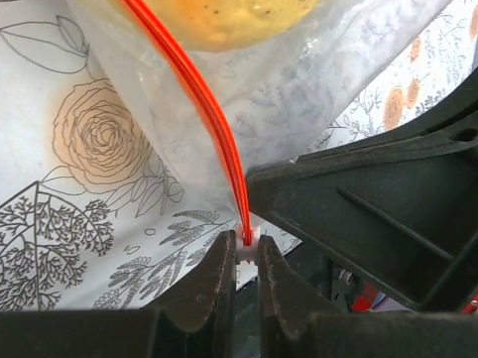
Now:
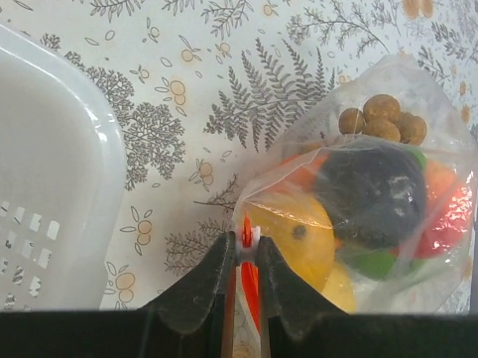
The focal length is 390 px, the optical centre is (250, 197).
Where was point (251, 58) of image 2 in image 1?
out of view
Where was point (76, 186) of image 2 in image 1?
out of view
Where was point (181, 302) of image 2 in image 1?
on the gripper
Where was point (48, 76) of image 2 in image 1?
out of view
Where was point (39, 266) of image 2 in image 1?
out of view
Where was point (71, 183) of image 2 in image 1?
out of view
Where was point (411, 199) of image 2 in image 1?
out of view
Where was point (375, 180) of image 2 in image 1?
out of view
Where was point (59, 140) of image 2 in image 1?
out of view
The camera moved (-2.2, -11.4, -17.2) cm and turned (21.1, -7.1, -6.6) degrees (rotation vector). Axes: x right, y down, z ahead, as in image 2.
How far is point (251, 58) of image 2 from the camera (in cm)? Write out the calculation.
In image 1: out of view, so can't triangulate
Depth: about 30.1 cm
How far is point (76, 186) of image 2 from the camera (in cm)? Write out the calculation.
In image 1: out of view, so can't triangulate
Depth: about 13.0 cm
